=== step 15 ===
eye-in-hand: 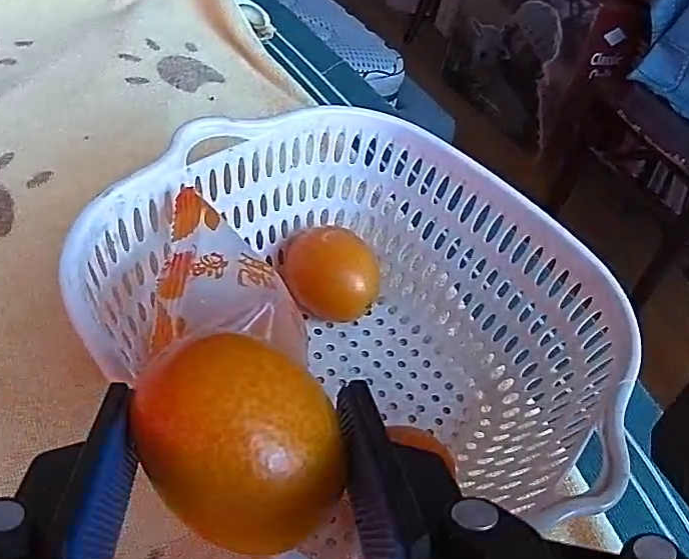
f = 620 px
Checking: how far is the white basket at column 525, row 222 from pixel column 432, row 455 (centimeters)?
15.9 cm
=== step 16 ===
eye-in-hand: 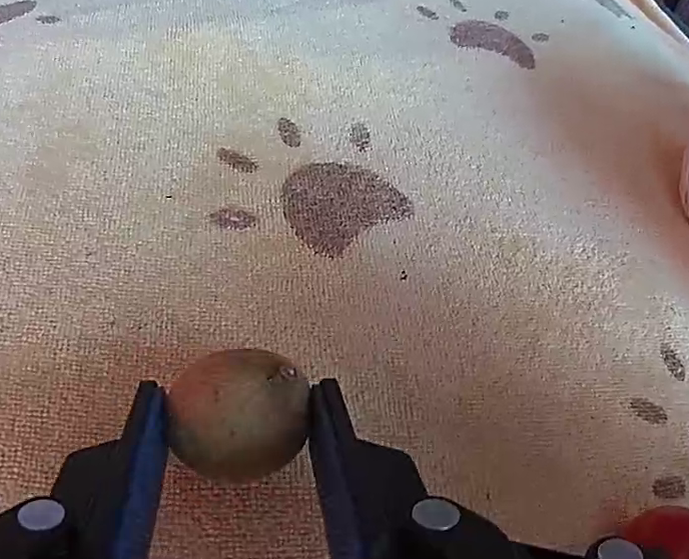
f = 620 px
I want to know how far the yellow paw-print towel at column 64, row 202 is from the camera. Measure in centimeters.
17.2 cm
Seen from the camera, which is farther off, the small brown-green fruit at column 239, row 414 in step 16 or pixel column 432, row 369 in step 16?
Pixel column 432, row 369 in step 16
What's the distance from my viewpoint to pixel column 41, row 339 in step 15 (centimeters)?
21.8 cm
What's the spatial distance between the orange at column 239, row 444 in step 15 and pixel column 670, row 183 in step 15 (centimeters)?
199.5 cm
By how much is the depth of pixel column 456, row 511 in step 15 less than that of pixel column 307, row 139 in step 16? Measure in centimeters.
13.4 cm
